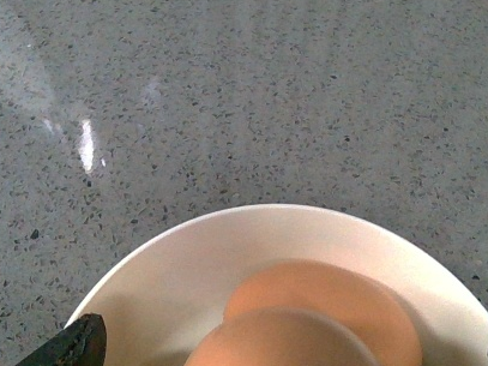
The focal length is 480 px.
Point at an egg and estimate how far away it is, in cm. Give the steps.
Location: (355, 300)
Opposite edges: (249, 277), (421, 357)
Size in the image = √((421 - 249)² + (357 - 277)²) = 190 px
Real size ≈ 5.3 cm
Depth = focal length · real size / size in the image = 480 · 5.3 / 190 = 13.4 cm
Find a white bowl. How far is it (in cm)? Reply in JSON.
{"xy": [161, 298], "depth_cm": 13.9}
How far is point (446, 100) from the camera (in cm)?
24.3
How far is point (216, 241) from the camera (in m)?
0.14
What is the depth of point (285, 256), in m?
0.14
